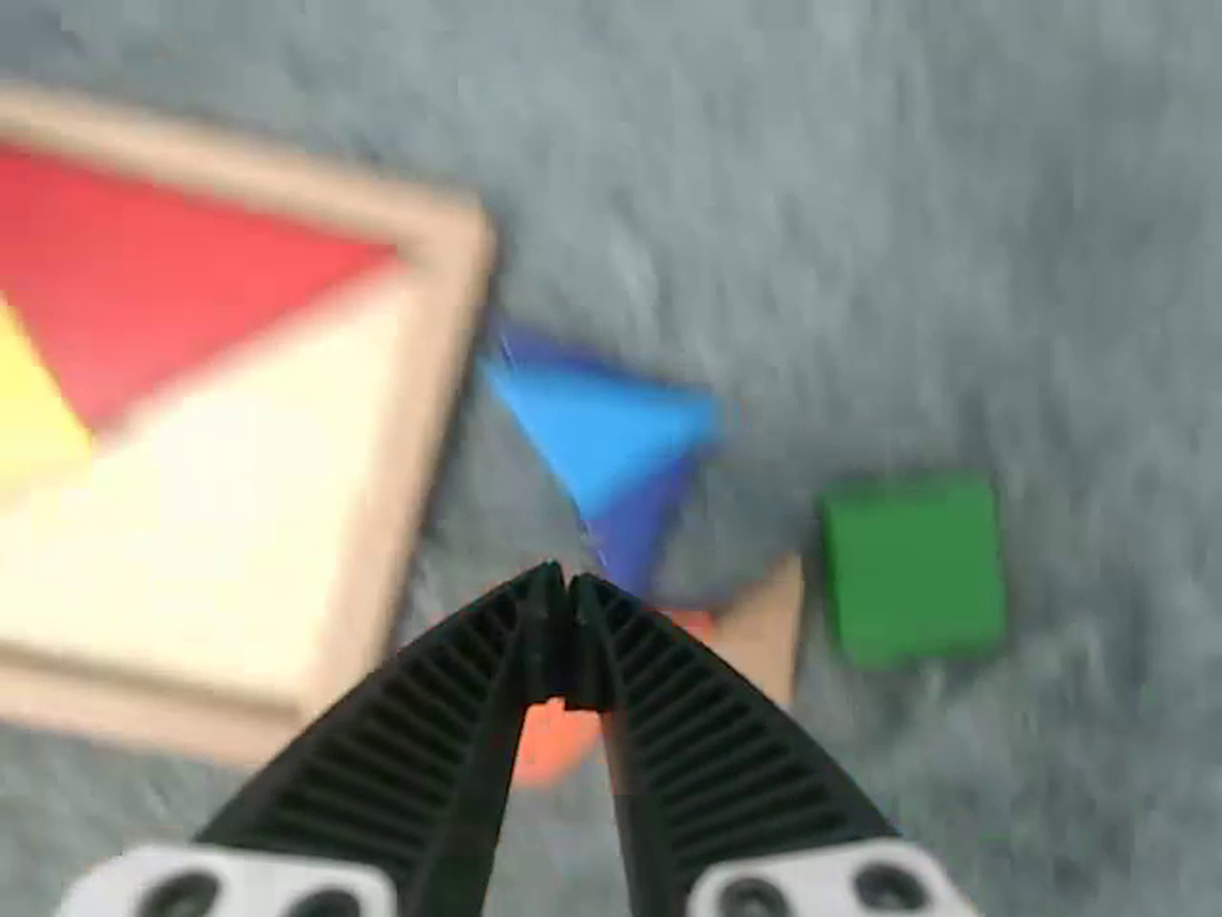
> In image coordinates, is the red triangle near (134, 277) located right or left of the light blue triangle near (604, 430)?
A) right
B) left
B) left
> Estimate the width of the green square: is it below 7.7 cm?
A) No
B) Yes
B) Yes
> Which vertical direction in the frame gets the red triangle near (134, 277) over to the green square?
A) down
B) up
A) down
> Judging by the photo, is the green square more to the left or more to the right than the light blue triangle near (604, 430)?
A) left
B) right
B) right
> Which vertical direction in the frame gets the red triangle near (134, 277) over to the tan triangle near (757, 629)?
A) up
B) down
B) down
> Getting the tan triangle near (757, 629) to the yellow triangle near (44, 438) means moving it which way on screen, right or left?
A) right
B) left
B) left
